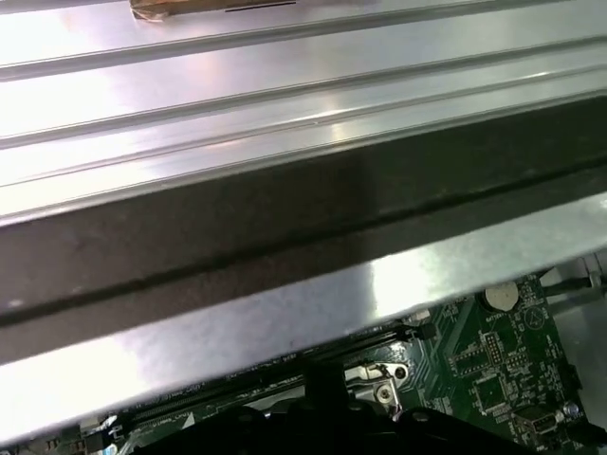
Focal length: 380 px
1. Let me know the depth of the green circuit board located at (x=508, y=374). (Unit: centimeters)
19.9
